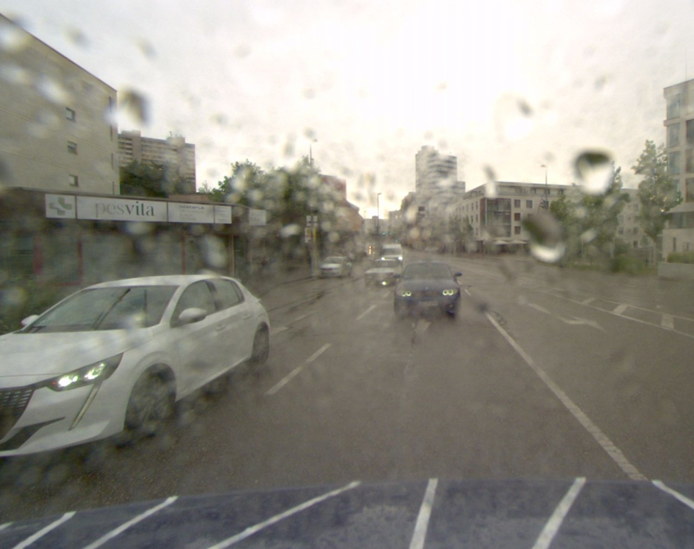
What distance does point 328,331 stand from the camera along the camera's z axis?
1042cm

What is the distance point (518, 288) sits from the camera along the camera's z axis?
60.7ft

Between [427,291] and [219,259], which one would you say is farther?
[219,259]

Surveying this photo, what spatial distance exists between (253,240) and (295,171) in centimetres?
1471

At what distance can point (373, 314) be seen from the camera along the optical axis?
12779 mm

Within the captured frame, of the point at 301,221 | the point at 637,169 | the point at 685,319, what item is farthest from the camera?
the point at 301,221

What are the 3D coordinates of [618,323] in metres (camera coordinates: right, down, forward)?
(6.14, 1.14, 8.85)

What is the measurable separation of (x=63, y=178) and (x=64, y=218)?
2636 cm

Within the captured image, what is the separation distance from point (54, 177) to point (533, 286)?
123 ft

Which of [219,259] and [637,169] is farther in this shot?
[219,259]

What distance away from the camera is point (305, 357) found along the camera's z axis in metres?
7.97

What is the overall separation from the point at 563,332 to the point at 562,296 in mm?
6901

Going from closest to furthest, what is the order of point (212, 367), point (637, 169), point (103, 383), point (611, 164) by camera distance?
point (103, 383), point (212, 367), point (637, 169), point (611, 164)

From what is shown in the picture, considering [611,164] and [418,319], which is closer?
[418,319]

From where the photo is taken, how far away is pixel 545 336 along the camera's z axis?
806 cm

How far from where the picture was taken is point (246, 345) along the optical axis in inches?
255

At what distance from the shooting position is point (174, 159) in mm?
80863

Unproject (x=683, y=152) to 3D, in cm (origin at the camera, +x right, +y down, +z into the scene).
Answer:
(3791, -1373, 4225)

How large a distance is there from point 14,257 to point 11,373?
16832 mm

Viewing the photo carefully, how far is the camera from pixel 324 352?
815 cm

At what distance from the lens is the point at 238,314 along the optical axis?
6470mm

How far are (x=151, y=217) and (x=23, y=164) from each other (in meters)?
22.5

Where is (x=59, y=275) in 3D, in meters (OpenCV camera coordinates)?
(-10.28, 0.01, 18.70)
